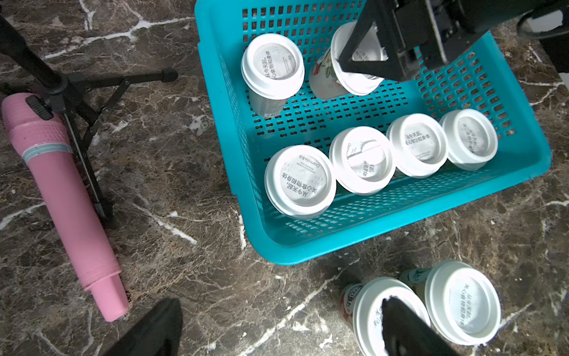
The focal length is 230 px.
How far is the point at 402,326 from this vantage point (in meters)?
0.081

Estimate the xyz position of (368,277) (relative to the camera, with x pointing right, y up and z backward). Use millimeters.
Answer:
(105, -117, -294)

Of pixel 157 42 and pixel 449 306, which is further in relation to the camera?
pixel 157 42

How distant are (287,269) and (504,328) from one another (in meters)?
0.302

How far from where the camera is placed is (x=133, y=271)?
0.809ft

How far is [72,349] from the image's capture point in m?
0.220

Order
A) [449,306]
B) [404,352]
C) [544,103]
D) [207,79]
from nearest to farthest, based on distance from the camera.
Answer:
[404,352] < [207,79] < [449,306] < [544,103]

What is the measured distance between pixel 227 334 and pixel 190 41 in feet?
1.174

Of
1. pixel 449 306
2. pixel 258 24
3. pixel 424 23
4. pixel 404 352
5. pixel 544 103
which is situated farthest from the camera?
pixel 544 103

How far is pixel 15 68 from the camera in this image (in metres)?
0.274

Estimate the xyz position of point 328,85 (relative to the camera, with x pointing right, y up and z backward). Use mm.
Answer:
(52, 103, -275)

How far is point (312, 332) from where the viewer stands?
0.265 meters

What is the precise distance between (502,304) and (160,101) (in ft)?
1.723

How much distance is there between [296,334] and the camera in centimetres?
26.1

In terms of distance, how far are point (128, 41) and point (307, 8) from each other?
0.797 ft

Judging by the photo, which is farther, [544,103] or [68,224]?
[544,103]

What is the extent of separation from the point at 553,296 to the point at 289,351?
390 millimetres

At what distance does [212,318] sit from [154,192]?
148mm

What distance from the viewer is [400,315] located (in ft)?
0.271

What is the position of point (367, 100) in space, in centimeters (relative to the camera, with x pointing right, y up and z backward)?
(12.7, 11.2, -35.8)

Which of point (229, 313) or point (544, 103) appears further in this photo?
point (544, 103)

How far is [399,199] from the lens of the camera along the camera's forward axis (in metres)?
0.239

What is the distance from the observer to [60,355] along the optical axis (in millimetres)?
218
